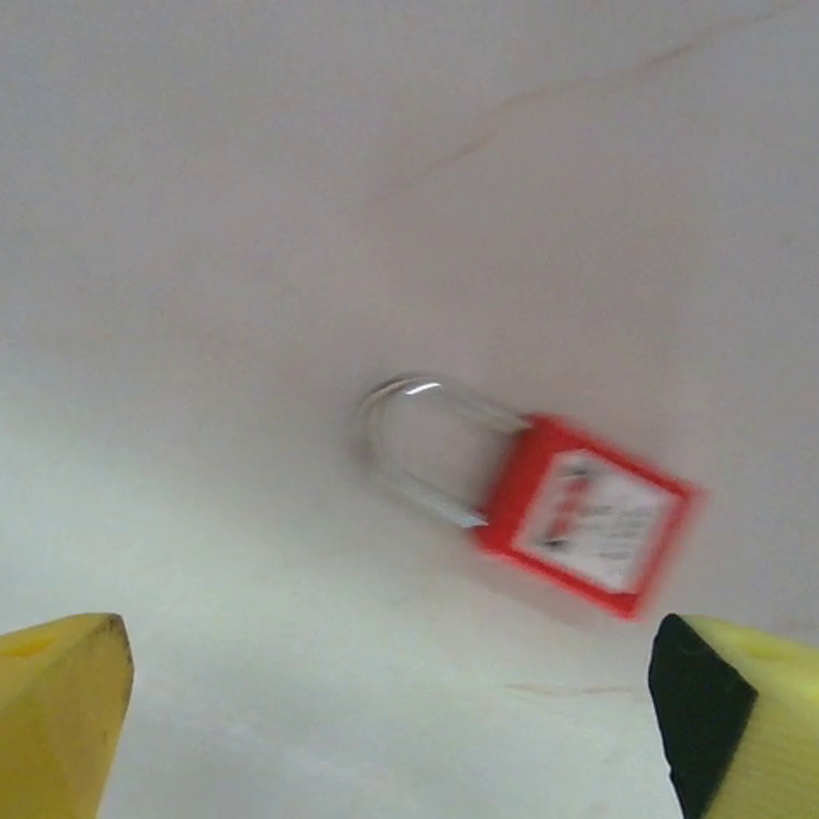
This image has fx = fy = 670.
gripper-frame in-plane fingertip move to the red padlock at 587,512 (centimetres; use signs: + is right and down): (+4.9, +2.7)
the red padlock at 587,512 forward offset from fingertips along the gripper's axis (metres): 0.071
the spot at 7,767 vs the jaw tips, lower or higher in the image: lower
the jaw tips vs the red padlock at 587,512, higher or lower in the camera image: lower
